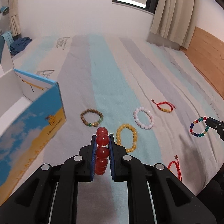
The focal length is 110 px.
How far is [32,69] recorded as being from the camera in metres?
0.41

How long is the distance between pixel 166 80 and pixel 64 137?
596 millimetres

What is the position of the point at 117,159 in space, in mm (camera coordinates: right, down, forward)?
(5, 38, 78)

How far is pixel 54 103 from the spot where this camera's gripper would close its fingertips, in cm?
12.8

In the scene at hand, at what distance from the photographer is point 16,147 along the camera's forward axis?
0.12 m

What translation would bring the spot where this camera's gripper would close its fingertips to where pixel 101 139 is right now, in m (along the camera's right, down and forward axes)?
(0.001, -0.008, -0.022)

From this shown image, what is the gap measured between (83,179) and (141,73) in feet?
1.85

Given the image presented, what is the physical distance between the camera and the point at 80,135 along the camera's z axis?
0.795 feet

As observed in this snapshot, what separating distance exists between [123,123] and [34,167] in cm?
24.9

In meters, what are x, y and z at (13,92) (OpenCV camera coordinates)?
(-0.331, -0.068, 0.236)

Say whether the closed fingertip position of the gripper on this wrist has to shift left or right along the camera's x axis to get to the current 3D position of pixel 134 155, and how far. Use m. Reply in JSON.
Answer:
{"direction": "right", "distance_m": 0.068}

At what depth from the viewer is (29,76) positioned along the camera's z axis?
188 mm

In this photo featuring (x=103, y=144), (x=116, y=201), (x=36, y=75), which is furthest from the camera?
(x=36, y=75)

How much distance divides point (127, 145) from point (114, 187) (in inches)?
4.18

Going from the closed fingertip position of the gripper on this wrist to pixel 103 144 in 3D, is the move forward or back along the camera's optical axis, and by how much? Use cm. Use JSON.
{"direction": "back", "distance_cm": 2.2}

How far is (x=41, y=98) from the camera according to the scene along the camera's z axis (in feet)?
0.48

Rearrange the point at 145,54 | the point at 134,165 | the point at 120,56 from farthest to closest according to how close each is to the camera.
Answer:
1. the point at 145,54
2. the point at 120,56
3. the point at 134,165

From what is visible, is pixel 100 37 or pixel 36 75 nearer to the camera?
pixel 36 75

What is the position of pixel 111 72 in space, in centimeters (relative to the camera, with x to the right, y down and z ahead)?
(-0.1, -18.2, 47.3)

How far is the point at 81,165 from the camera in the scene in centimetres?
7.0

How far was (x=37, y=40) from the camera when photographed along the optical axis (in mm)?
657

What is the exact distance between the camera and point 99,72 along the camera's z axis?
455 millimetres

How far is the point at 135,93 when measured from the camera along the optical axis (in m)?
0.39

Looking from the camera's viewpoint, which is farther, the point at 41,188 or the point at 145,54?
the point at 145,54

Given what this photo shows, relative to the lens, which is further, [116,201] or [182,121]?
[182,121]

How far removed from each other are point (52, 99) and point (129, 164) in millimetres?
175

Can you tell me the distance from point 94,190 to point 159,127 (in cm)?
24.6
